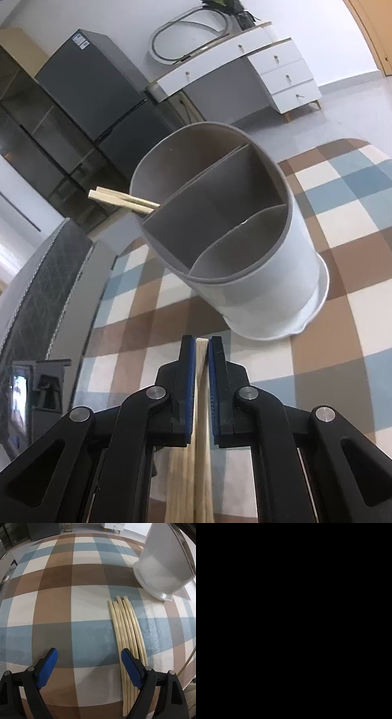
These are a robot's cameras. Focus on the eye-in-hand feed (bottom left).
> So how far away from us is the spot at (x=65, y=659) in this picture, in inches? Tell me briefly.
In camera coordinates, the spot at (x=65, y=659) has a depth of 4.4 in.
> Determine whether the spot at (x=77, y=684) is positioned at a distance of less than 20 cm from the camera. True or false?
true
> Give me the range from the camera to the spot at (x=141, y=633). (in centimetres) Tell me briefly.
The spot at (x=141, y=633) is at a depth of 13.8 cm.
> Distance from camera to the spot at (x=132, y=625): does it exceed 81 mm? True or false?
true
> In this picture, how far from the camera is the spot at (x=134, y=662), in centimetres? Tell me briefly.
Looking through the camera, the spot at (x=134, y=662) is about 8.3 cm away.
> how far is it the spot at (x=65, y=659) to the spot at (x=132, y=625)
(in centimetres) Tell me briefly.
From the spot at (x=65, y=659) to the spot at (x=132, y=625) it is 10.9 cm.
